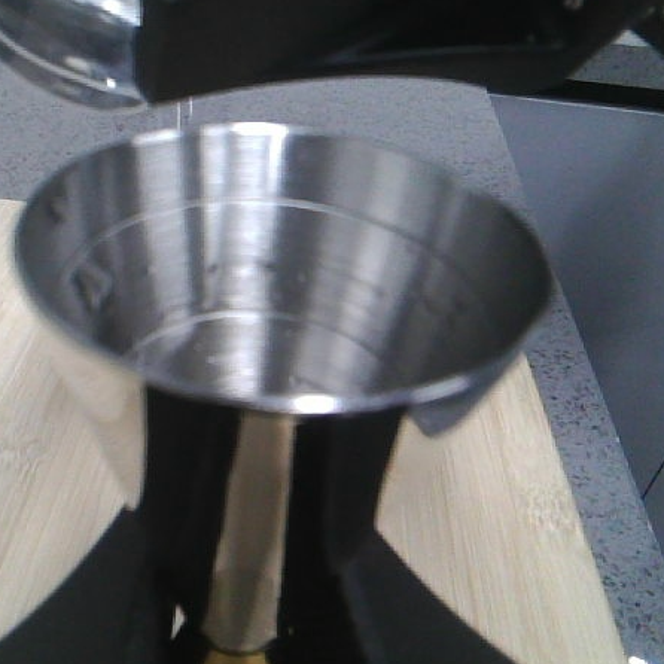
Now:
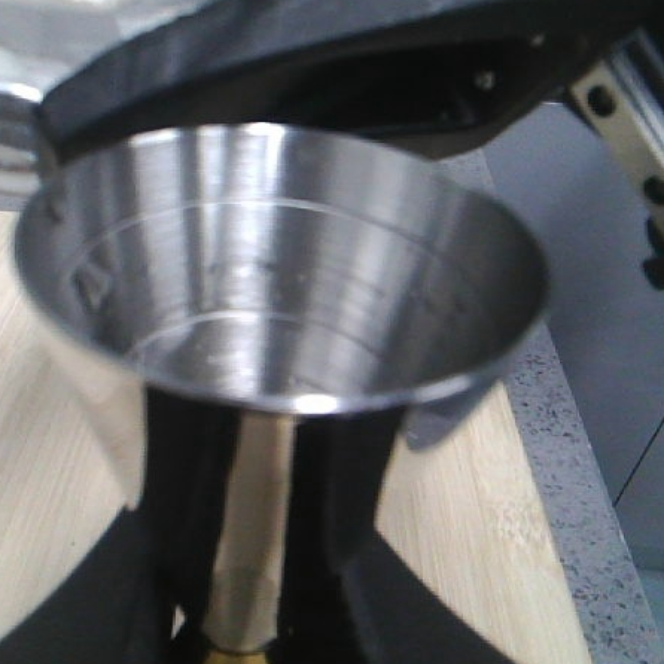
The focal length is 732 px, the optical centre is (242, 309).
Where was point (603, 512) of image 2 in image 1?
[631, 504]
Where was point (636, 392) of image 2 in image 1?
[659, 396]
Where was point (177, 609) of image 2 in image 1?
on the gripper
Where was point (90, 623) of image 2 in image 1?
on the gripper
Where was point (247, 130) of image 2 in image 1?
moved
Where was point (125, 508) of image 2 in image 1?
on the gripper
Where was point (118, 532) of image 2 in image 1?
on the gripper
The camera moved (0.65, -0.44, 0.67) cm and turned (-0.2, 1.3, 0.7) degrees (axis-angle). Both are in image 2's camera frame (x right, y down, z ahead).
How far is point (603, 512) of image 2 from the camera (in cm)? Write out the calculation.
In image 1: (631, 504)
Lens distortion: small
Without the rotation = (631, 504) rotated by (0.2, -1.3, -0.7) degrees = (612, 494)
Disparity in y = 494 - 512 = -18 px
Pixels from centre = 494 - 309 = 185 px
Depth = (focal length * move down - pixels from centre * move ahead) / disparity = (732 * (-0.44) - 185 * 0.67) / (-18) = (-322.08 - 123.95) / (-18) = -446.03 / (-18) = 24.8 cm
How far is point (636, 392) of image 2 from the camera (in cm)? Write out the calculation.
In image 1: (659, 396)
Lens distortion: small
Without the rotation = (659, 396) rotated by (0.2, -1.3, -0.7) degrees = (638, 387)
Disparity in y = 387 - 392 = -5 px, too small to triangulate
Estimated depth ≈ 90.0 cm
